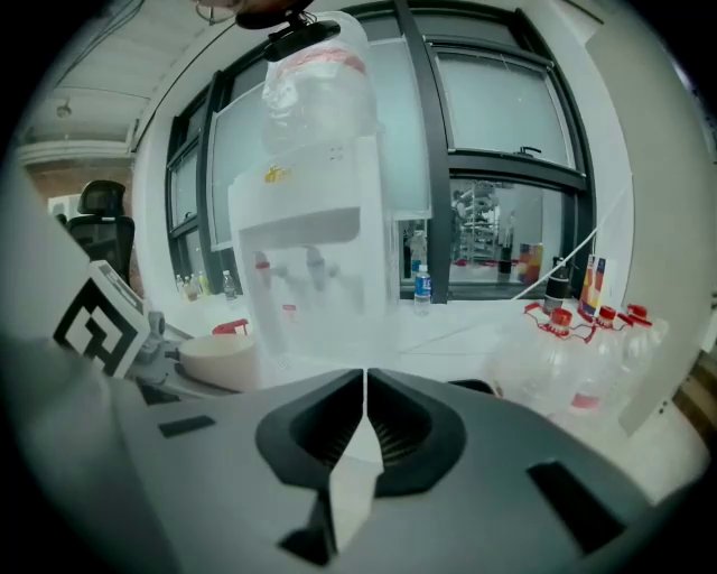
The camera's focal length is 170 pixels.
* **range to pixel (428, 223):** 28.6 in
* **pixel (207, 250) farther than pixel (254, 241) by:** 29.7 in
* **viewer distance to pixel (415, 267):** 39.5 in
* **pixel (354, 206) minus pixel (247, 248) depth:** -2.8 in
